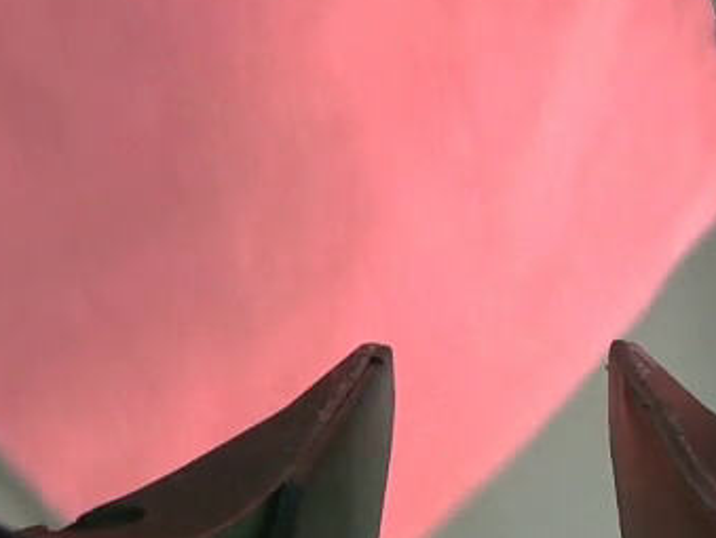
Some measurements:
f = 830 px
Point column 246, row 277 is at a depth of 20.1 cm.
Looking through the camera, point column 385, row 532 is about 24.1 cm away.
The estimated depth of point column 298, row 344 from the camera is 21.1 cm.
